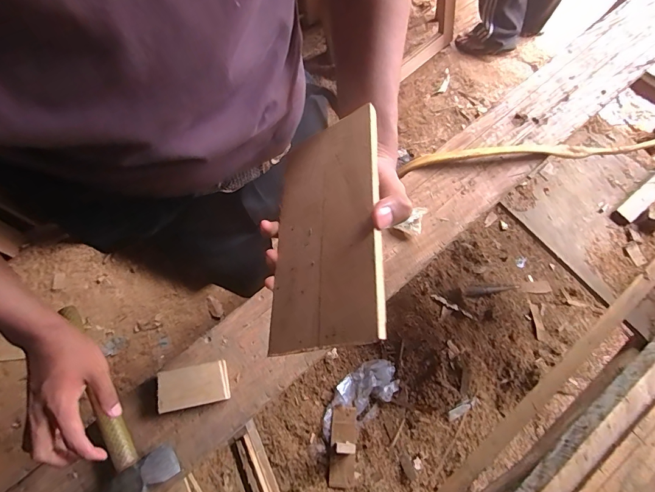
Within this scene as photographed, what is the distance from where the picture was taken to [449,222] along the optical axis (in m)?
0.631

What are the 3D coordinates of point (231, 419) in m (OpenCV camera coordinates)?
(-0.136, 0.246, 0.522)

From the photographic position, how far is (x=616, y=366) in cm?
83.3

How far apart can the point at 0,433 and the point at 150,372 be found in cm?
53.2

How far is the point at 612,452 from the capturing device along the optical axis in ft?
1.697

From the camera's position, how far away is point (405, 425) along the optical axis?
112.3cm

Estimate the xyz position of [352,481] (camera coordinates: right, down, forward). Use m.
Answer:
(0.073, 0.684, 1.069)

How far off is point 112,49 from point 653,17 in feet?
3.685

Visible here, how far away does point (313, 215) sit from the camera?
0.334 meters

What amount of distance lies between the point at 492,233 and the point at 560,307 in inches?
13.18

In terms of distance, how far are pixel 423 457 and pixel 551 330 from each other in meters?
0.590

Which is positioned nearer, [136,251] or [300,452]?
[300,452]

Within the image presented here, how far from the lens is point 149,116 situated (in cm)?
25.9

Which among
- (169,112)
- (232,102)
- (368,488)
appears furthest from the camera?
(368,488)

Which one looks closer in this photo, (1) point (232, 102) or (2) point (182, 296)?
(1) point (232, 102)

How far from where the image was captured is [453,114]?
5.111ft

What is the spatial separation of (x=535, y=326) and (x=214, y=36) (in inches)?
51.63

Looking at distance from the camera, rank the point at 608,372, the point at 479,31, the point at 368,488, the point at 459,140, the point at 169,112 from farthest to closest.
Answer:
the point at 479,31 > the point at 368,488 > the point at 608,372 > the point at 459,140 > the point at 169,112

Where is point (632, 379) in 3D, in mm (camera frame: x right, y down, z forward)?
(469, 206, 566)

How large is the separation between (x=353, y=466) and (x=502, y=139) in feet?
3.189

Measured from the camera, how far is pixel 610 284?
85.9 cm

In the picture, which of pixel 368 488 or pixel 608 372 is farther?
pixel 368 488

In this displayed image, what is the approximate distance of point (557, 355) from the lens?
1.189 meters
